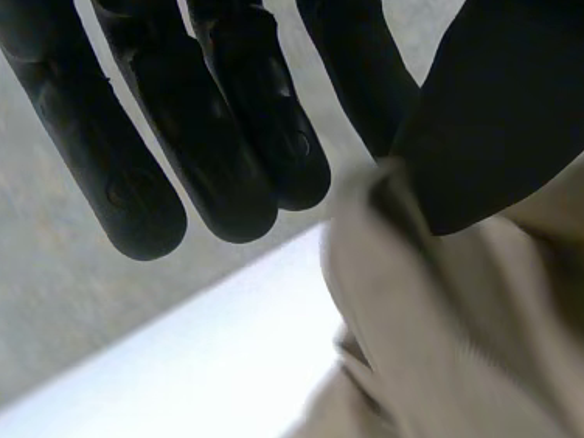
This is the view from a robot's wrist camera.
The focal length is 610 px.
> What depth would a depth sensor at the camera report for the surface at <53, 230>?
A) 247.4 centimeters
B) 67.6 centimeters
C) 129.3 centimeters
B
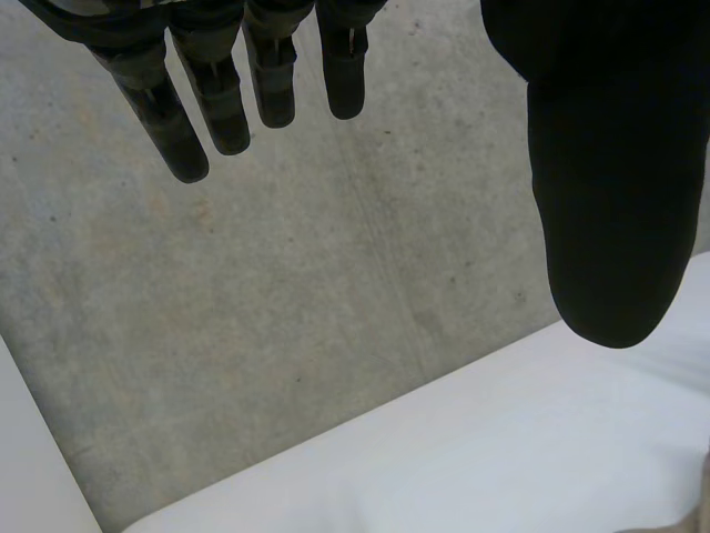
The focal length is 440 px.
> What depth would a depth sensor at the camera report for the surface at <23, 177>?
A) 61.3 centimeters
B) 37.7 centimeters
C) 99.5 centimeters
A
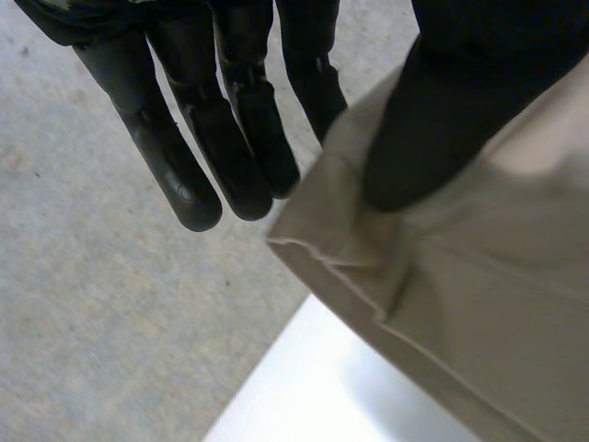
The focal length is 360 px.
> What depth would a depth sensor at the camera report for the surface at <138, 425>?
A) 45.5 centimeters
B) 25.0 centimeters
A
